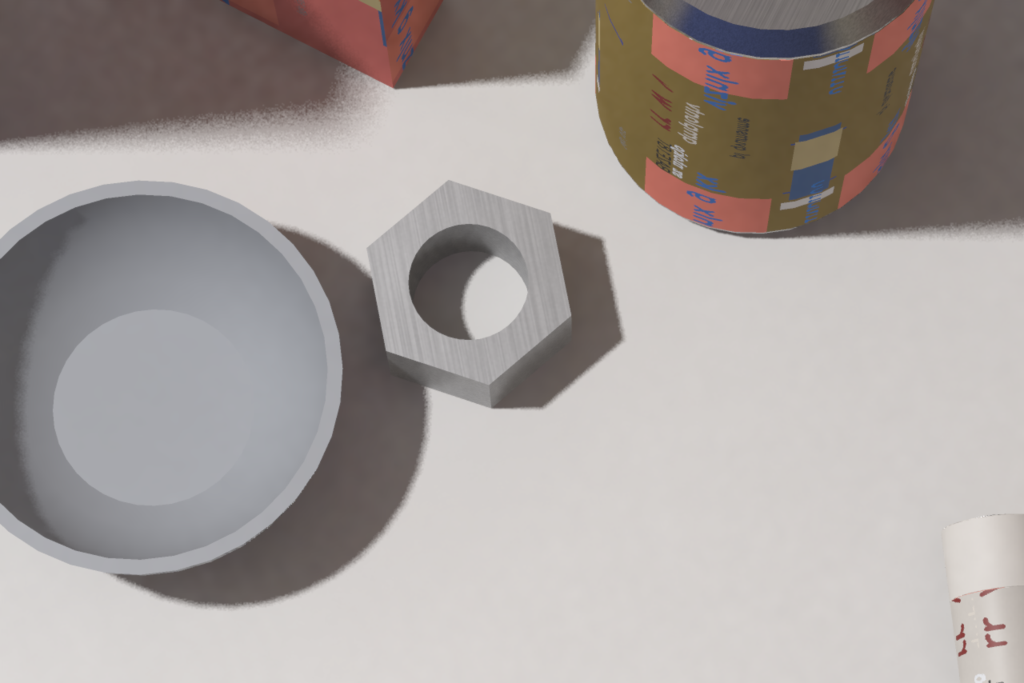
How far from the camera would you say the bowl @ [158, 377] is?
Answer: 0.824m
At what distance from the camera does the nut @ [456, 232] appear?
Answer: 0.819m
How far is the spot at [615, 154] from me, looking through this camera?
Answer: 0.833m
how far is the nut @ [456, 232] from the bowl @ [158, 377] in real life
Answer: 0.069m
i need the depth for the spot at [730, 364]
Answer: 0.827m
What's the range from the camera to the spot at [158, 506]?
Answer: 0.817m
